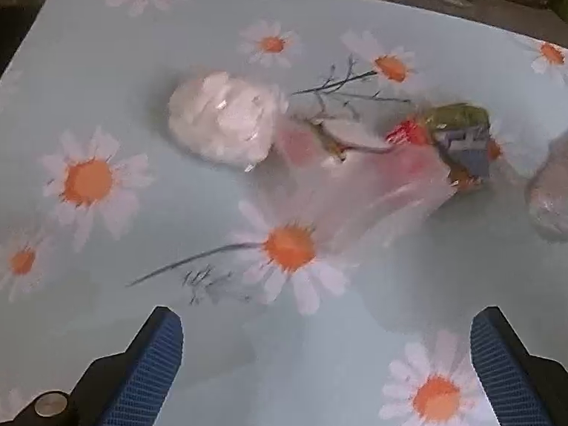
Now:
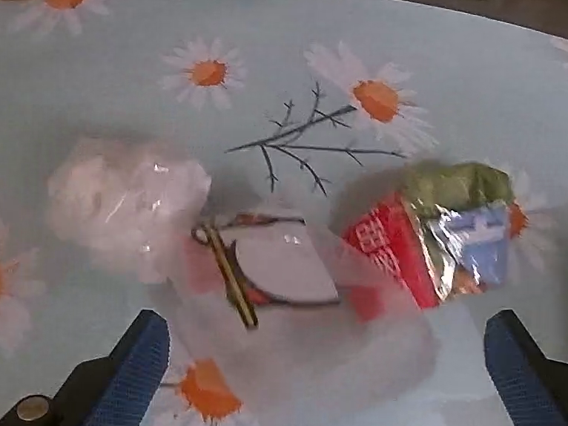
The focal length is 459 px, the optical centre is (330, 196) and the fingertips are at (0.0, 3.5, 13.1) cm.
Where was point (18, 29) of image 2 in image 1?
[113, 5]
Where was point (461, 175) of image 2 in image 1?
[453, 110]
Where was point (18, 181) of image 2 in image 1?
[123, 110]
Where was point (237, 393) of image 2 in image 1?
[308, 249]
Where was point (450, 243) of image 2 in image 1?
[450, 148]
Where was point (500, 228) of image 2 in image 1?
[482, 143]
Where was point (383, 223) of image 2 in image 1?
[407, 133]
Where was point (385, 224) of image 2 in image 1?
[408, 134]
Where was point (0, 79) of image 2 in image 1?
[101, 39]
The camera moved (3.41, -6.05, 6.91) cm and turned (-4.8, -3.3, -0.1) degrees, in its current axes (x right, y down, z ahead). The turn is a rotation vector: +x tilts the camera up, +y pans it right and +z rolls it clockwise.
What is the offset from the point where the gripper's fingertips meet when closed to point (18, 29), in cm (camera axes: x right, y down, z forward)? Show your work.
In image 1: (113, 5)
Lens distortion: too large to triangulate
Depth by eye ≈ 18.9 cm
Right of the camera ≈ -16.5 cm
Down from the camera ≈ -8.8 cm
Offset = (right, down, depth) - fingertips = (-16.5, -8.8, 18.9) - (0.0, 3.5, 13.1) = (-16.5, -12.3, 5.8) cm
Would the fingertips close on that exact spot? no
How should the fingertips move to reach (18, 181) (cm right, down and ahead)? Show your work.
In image 1: (123, 110)
Lens distortion: too large to triangulate
Depth by eye ≈ 16.1 cm
Right of the camera ≈ -13.2 cm
Down from the camera ≈ -0.6 cm
Offset = (right, down, depth) - fingertips = (-13.2, -0.6, 16.1) - (0.0, 3.5, 13.1) = (-13.2, -4.1, 3.0) cm
Would the fingertips close on that exact spot? no
